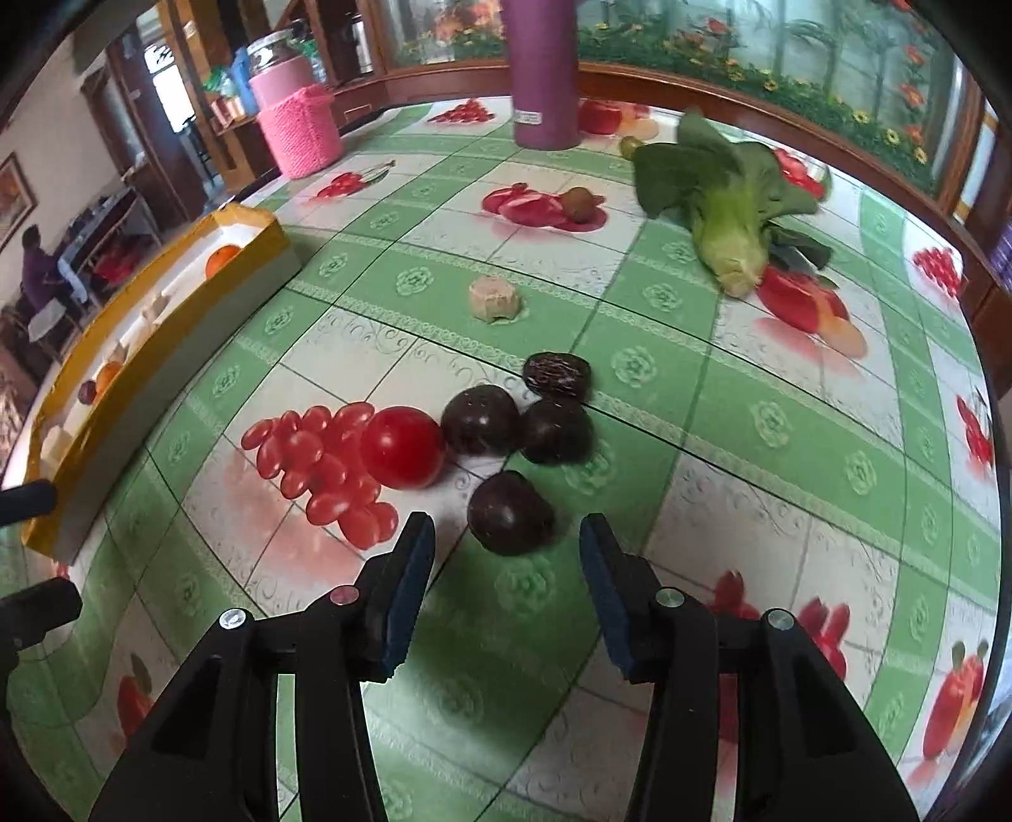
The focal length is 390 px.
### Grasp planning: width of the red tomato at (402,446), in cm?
2.9 cm

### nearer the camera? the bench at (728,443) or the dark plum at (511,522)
the dark plum

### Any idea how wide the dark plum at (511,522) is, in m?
0.024 m

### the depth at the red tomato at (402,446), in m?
0.119 m

